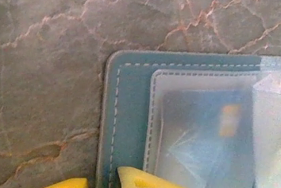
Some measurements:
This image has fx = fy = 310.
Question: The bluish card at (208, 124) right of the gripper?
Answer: Yes

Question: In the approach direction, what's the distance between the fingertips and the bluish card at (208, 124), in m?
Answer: 0.018 m

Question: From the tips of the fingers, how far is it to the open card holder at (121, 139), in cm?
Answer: 1.5 cm

